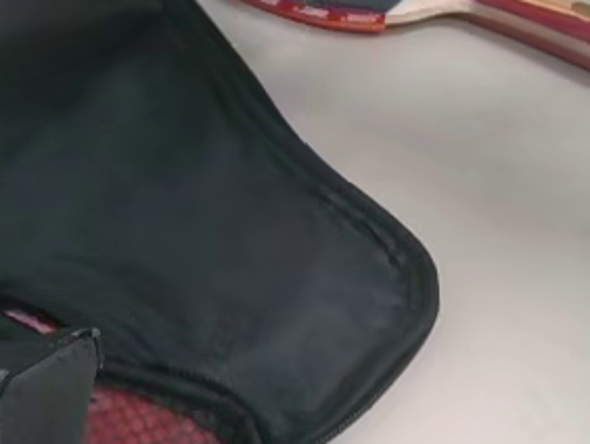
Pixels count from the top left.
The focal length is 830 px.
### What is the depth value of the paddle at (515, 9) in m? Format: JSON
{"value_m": 0.406}

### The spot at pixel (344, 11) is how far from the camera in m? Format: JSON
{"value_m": 0.401}

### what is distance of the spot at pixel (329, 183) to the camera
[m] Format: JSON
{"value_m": 0.310}

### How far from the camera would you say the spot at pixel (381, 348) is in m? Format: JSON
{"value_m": 0.262}

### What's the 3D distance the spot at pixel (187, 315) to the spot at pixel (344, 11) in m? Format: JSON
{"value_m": 0.199}

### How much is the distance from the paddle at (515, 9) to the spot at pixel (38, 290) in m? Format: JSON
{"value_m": 0.267}

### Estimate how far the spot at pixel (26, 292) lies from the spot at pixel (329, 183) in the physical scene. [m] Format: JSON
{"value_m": 0.116}

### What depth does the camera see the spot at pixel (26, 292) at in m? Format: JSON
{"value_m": 0.258}

